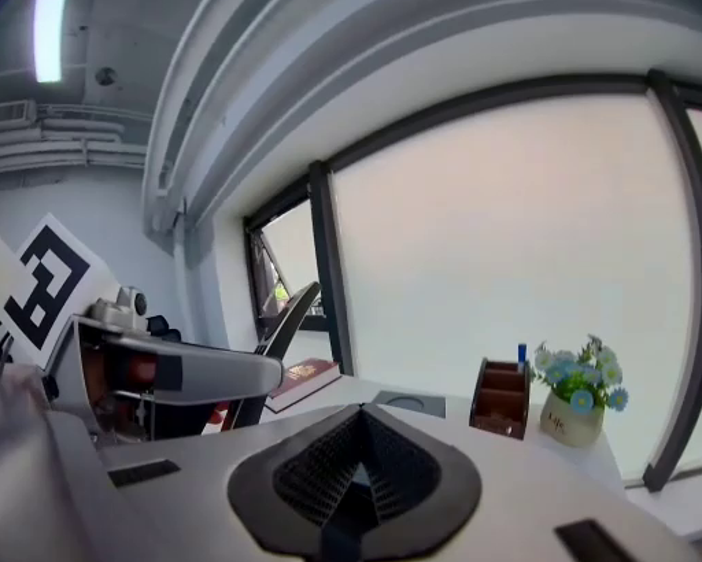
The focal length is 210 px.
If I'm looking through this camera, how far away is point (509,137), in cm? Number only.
58.3
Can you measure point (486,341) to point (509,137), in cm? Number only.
79.7
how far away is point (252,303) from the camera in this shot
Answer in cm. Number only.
162.6
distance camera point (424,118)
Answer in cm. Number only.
72.7
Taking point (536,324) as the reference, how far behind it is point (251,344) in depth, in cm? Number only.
100.4
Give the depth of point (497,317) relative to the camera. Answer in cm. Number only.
65.9
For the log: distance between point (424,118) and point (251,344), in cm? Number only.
184.3
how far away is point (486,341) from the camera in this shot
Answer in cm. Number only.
68.2
